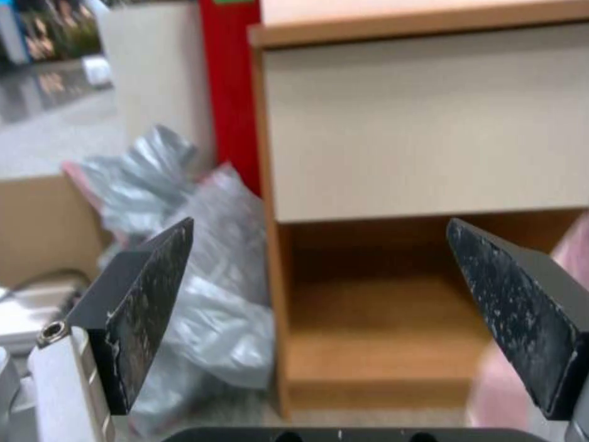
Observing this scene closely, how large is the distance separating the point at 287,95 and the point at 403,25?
121 millimetres

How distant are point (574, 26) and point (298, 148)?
271 millimetres

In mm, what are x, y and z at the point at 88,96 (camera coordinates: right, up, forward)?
(-2072, 940, 3063)

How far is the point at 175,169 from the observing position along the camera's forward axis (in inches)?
29.36

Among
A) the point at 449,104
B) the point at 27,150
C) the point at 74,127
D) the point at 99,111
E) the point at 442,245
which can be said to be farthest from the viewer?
the point at 99,111

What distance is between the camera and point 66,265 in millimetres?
751

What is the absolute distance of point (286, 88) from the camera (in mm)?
321

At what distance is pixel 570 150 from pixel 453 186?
4.66 inches

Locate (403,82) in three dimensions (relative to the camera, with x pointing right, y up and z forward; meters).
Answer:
(0.111, 0.105, 0.312)

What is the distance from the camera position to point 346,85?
12.46 inches

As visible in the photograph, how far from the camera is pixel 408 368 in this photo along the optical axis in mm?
475

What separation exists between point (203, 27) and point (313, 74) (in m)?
0.55

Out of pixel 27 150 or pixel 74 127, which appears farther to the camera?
pixel 74 127

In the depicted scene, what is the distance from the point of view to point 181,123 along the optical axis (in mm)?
895

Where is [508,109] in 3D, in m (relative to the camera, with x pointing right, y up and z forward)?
(0.221, 0.086, 0.316)

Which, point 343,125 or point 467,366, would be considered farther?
point 467,366

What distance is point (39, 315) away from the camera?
2.135 ft

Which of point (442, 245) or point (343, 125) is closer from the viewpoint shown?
point (343, 125)

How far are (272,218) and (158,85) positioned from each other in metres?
0.66

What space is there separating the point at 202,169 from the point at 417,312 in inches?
26.70

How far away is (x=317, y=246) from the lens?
72.0cm

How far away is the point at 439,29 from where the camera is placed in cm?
28.2

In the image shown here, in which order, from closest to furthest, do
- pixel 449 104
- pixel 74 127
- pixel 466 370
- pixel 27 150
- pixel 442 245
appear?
pixel 449 104, pixel 466 370, pixel 442 245, pixel 27 150, pixel 74 127
